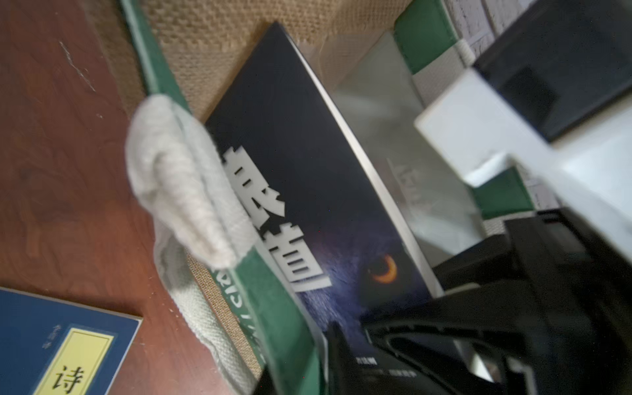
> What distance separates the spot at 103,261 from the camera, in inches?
8.1 in
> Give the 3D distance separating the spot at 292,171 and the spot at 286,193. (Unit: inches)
0.5 in
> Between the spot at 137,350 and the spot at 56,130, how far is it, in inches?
8.2 in
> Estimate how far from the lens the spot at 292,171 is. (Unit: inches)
4.2 in
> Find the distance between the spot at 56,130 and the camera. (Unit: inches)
8.2 in
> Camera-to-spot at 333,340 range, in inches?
3.1 in
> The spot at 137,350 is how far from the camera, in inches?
8.1 in
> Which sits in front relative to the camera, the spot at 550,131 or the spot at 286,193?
the spot at 550,131
